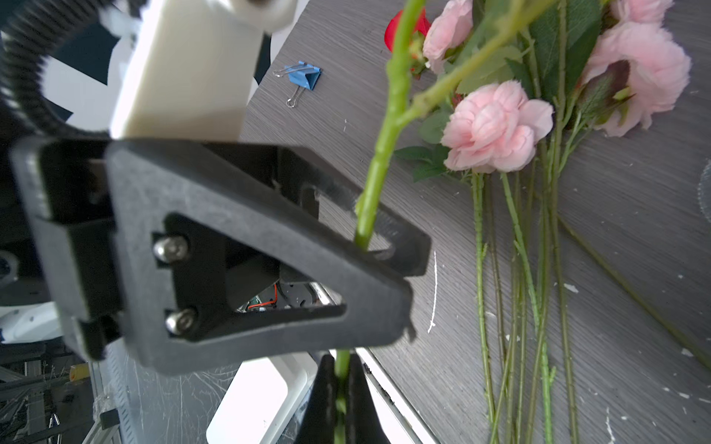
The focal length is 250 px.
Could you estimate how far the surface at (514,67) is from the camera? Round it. ~8 in
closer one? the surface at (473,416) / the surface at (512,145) the surface at (512,145)
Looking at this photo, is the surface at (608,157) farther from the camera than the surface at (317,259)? yes
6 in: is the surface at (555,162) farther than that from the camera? yes
